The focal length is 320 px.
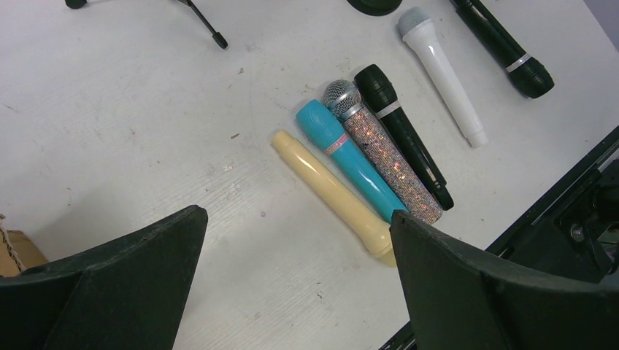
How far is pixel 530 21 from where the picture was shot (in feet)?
1.859

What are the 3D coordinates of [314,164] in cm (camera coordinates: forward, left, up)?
(40.9, -0.9, 1.9)

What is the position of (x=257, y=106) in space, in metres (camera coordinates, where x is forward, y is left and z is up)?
(0.432, 0.069, 0.100)

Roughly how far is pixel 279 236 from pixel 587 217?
1.697 feet

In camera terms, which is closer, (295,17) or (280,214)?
(280,214)

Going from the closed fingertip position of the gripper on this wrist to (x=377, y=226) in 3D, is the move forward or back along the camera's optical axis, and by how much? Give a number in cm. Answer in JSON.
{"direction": "forward", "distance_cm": 25.6}

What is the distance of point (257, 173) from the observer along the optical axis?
0.420m

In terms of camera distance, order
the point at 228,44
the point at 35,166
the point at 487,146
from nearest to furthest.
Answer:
the point at 35,166
the point at 228,44
the point at 487,146

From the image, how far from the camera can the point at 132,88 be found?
398 mm

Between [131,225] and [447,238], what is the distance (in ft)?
1.247

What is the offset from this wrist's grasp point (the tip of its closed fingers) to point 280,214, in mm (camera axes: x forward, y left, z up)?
(270, 31, -30)

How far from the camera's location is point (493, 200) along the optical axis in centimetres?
49.7

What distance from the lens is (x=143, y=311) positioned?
0.095 metres

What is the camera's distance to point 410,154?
1.466ft

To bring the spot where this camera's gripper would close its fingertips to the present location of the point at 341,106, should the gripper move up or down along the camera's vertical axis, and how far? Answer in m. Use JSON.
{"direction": "up", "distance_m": 0.113}

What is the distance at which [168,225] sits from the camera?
113 millimetres

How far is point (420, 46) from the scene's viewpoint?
473mm

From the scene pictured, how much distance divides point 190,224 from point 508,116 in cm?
56.8

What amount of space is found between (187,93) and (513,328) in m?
0.429

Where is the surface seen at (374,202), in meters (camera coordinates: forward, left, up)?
(0.427, -0.091, -0.032)

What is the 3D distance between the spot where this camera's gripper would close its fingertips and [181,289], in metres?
0.058

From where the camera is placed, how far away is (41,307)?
0.059 m

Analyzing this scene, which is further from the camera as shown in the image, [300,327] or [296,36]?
[296,36]

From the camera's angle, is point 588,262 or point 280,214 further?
point 588,262

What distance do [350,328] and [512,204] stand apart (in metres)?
0.327

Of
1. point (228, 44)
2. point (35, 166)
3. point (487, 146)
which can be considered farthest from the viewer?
point (487, 146)

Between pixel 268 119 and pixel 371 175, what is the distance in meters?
0.159
